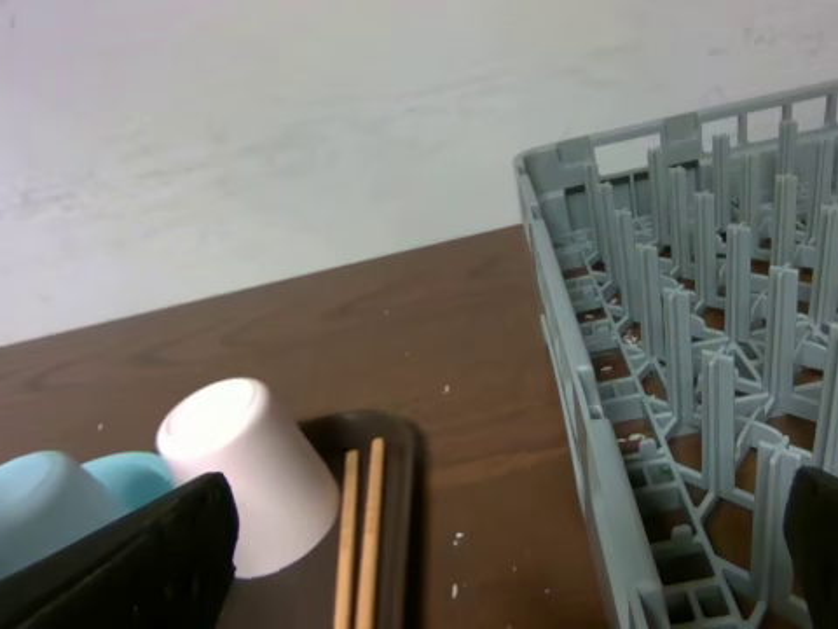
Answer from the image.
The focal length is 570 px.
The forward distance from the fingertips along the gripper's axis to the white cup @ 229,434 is 14.5 centimeters.
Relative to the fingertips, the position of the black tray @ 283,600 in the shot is lower.
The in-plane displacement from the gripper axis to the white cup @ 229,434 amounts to 12.7 centimeters left and 9.2 centimeters down.
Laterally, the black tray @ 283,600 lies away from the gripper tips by 10.6 centimeters left.
